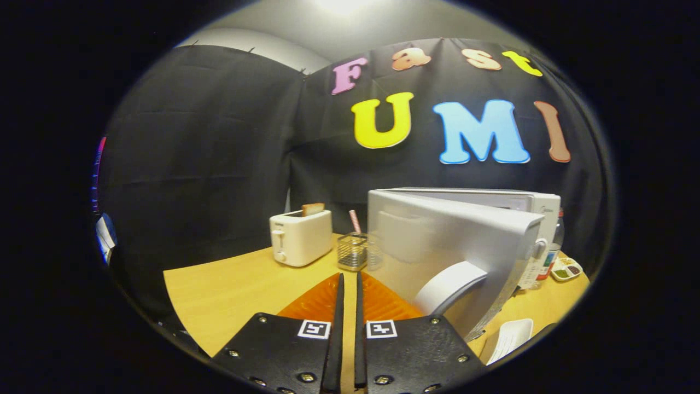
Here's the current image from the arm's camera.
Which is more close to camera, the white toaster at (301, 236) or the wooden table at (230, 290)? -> The wooden table
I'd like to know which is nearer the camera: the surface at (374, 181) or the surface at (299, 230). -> The surface at (299, 230)
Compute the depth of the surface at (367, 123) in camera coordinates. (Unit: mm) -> 721 mm
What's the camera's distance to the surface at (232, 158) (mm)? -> 733 mm
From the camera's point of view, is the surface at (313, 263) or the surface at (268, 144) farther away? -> The surface at (268, 144)
